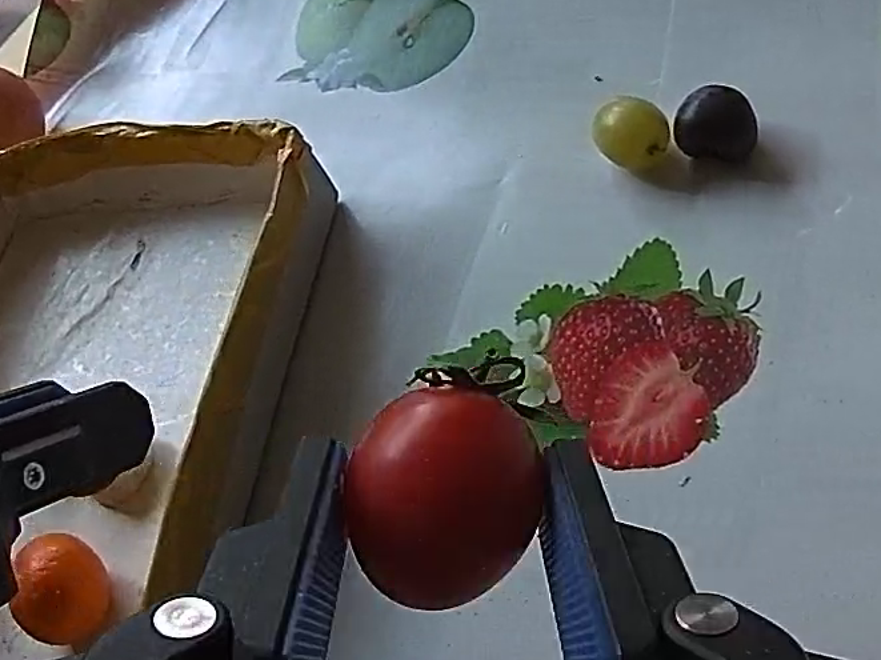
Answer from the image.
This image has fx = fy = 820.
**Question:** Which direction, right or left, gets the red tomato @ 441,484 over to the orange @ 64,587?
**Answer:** left

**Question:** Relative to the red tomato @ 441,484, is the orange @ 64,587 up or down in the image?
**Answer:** down

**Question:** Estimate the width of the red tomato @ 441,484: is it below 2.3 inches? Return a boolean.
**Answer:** True

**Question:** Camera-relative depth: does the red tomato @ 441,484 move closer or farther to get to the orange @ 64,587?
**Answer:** farther

